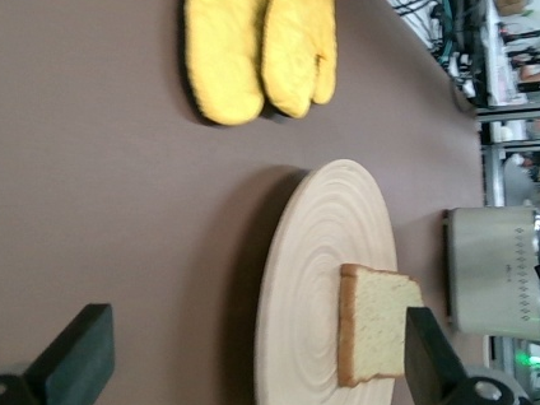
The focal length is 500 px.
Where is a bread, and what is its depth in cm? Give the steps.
Position in the image: (375, 296)
Opposite edges: (379, 377), (382, 270)
Apparent size = sqrt((382 - 379)**2 + (377 - 270)**2) = 107 px
Real size ~ 10.4 cm
Distance = focal length * real size / apparent size = 500 * 10.4 / 107 = 48.6 cm
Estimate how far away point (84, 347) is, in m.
0.130
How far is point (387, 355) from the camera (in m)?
0.509
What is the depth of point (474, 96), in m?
1.453
